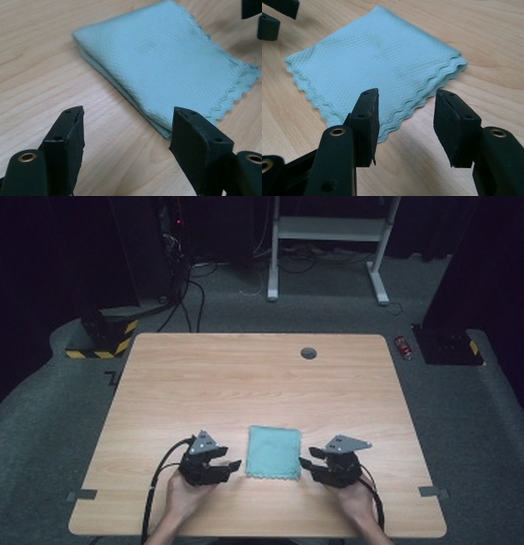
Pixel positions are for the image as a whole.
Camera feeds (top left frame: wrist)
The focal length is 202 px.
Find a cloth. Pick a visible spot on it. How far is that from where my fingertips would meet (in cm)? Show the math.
Where the fingertips would meet: pixel (125, 124), depth ≈ 11.4 cm
Cloth: pixel (170, 55), depth ≈ 18.5 cm
Forward = object depth - fingertip depth = 18.5 - 11.4 = 7.1 cm
Right of the fingertips ≈ 4.8 cm
Down from the fingertips ≈ -5.9 cm
Distance = √(forward² + right² + down²) = √(7.1² + 4.8² + (-5.9)²) = 10.4 cm
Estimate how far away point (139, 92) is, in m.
0.152
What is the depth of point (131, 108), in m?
0.149
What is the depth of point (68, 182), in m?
0.074
